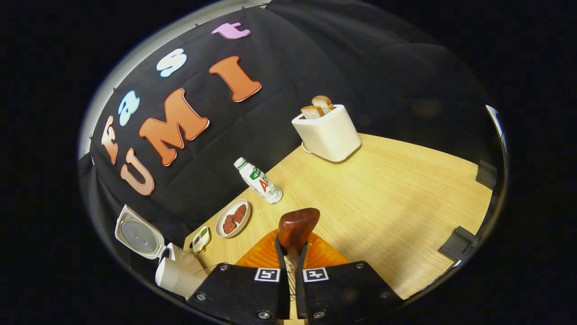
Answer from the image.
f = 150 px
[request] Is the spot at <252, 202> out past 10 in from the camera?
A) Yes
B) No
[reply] A) Yes
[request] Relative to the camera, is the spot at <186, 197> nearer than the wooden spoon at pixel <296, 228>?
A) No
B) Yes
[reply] A) No
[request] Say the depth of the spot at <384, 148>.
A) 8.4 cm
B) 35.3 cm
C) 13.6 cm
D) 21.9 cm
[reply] B) 35.3 cm
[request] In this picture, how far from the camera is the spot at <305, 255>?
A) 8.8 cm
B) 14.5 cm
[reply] A) 8.8 cm
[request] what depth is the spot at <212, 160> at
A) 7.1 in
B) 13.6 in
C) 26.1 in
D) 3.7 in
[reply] C) 26.1 in
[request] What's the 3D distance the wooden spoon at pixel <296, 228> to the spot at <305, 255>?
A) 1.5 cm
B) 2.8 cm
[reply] B) 2.8 cm
